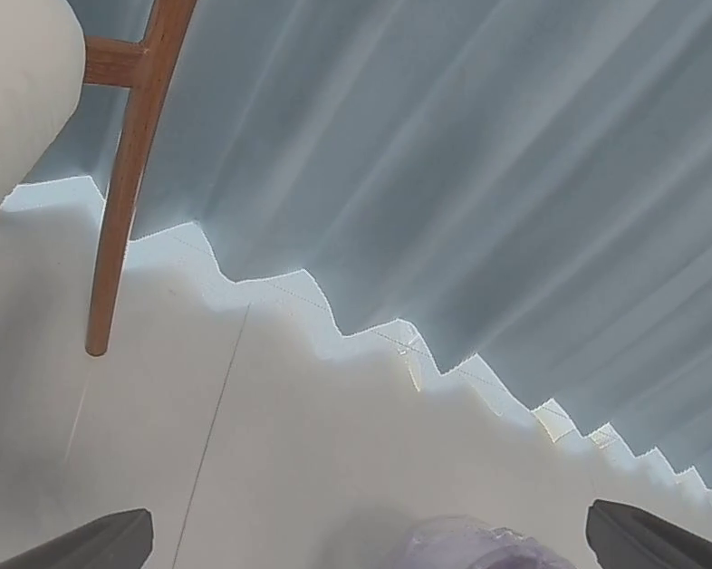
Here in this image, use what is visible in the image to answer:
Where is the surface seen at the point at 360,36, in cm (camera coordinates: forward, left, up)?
(44.3, -0.4, 25.1)

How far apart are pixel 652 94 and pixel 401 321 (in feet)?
1.80

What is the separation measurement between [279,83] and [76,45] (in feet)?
1.19

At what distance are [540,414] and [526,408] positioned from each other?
3.63 inches

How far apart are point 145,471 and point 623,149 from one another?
71.6cm

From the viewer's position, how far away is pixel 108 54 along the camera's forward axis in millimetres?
243

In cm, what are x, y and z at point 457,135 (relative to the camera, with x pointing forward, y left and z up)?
(56.0, -12.5, 18.4)

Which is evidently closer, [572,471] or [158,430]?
[158,430]

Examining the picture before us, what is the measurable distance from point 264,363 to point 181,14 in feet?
1.64

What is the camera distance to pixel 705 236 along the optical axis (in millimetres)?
608

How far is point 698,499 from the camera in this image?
1.08m

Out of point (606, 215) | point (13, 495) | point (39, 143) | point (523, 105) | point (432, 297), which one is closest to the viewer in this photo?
point (39, 143)

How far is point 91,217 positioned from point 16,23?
554 mm

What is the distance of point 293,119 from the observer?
0.52 meters

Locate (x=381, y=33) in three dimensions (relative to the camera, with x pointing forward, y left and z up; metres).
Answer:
(0.440, -0.026, 0.253)

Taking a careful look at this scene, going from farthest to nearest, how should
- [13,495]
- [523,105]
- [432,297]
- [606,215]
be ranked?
[432,297], [606,215], [523,105], [13,495]

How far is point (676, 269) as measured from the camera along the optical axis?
2.115 feet

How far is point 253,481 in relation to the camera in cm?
54.3

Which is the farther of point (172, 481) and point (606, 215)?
point (606, 215)

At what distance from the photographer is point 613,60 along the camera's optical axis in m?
0.49

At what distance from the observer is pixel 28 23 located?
0.17m

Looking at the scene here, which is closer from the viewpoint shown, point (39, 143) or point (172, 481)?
point (39, 143)

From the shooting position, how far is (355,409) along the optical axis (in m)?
0.71
